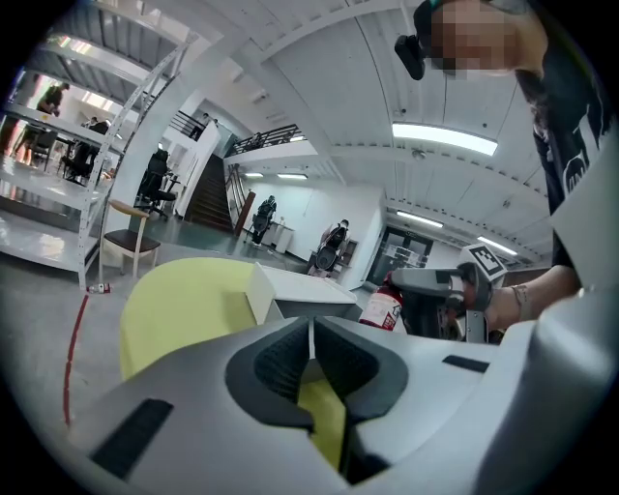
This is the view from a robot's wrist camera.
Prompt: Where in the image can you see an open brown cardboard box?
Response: I don't see the open brown cardboard box anywhere in the frame.

Prompt: Can you see a bottle?
Response: Yes.

Prompt: Estimate the real-world distance between the spot at (182, 229) and the spot at (315, 283). Roughly is fine. Tell me briefly.
Response: About 9 feet.

Prompt: I'd like to know the distance between the spot at (270, 157) and the spot at (440, 304). Roughly is fine. Tell me briefly.
Response: Just about 14 feet.

